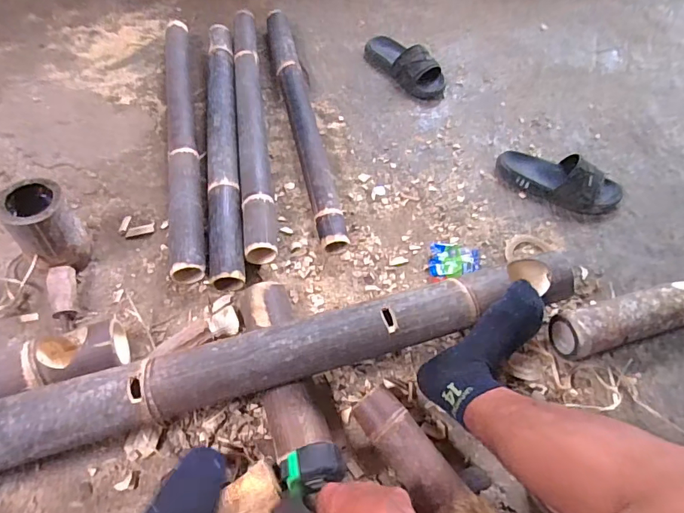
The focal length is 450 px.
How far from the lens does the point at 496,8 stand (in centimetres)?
127.9

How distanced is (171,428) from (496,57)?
3.700 feet

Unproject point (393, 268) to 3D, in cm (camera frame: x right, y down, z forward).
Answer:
(9.6, 2.2, 84.5)

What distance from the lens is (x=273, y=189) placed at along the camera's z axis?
3.031 ft

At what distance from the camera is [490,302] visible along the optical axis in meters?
0.67

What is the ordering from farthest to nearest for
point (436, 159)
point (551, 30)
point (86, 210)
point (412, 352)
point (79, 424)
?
point (551, 30)
point (436, 159)
point (86, 210)
point (412, 352)
point (79, 424)

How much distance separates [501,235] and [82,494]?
79.9cm

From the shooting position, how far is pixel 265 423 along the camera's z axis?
683mm

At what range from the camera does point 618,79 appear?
44.79 inches

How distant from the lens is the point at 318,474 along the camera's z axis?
566 millimetres

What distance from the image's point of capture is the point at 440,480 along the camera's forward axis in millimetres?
588

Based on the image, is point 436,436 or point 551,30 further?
point 551,30

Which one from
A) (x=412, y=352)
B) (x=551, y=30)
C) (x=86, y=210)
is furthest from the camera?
(x=551, y=30)

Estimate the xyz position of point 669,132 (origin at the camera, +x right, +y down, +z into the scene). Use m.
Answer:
(0.770, -0.291, 1.048)

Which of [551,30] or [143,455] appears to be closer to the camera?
[143,455]

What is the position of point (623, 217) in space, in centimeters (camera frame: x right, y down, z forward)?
(56.7, -7.9, 90.1)

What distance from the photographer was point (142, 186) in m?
0.91

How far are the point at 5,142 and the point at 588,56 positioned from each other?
4.549 ft

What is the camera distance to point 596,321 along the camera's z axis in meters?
0.72

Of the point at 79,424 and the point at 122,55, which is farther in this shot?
the point at 122,55

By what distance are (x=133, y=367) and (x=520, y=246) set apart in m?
0.69

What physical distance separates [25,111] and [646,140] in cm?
136.2

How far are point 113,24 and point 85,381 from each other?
97.3 centimetres
